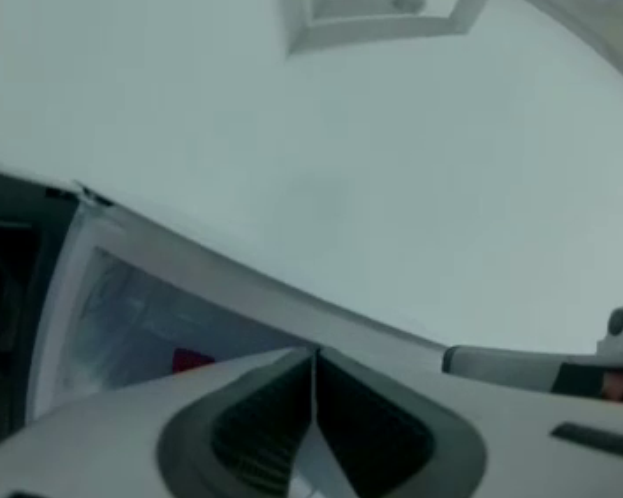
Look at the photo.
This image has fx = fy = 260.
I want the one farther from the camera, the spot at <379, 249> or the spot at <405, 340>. spot at <379, 249>
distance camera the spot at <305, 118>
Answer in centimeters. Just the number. 72.2
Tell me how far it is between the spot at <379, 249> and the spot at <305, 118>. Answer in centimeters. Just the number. 43.3
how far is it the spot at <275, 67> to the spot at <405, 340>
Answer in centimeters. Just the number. 86.1
